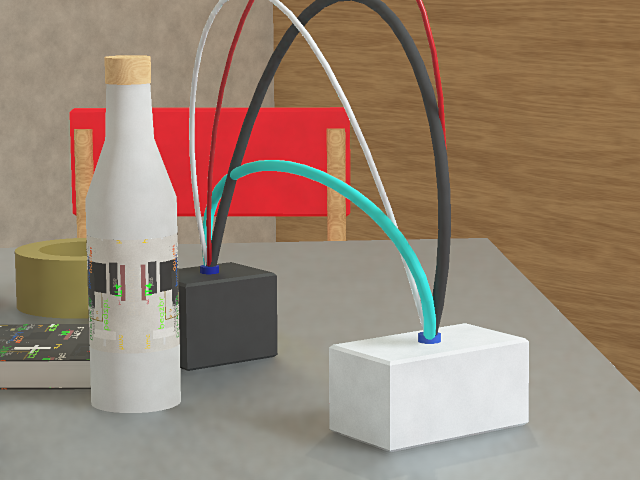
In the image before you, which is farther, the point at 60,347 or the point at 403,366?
the point at 60,347

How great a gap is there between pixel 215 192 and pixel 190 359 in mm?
128

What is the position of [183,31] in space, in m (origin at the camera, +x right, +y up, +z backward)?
(-0.373, 0.570, -5.290)

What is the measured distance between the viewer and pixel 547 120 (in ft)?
15.575

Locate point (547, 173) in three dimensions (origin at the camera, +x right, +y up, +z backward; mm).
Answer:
(560, 164, -4767)

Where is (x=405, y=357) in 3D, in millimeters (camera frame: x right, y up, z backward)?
(52, -71, -1170)

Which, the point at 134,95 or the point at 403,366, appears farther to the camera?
the point at 134,95

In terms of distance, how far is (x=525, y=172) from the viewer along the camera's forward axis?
15.822 feet

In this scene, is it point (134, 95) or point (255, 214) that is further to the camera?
point (255, 214)

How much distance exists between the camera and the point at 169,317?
127.2 cm

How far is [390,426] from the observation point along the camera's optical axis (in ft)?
3.820

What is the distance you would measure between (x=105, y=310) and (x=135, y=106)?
0.134 m

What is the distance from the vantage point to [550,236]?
4.783 m

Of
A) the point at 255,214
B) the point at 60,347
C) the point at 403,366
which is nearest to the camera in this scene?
the point at 403,366

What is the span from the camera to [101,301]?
126.4 cm

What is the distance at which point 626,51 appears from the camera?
4.535 meters

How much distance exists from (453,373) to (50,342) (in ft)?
1.117

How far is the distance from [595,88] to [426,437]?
3.522 metres

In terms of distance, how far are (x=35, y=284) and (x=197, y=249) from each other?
343 mm

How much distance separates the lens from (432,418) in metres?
1.183

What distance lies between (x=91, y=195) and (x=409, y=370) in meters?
0.248

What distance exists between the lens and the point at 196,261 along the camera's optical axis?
6.032 ft

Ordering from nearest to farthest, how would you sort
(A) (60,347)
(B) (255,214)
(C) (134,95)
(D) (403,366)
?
(D) (403,366), (C) (134,95), (A) (60,347), (B) (255,214)
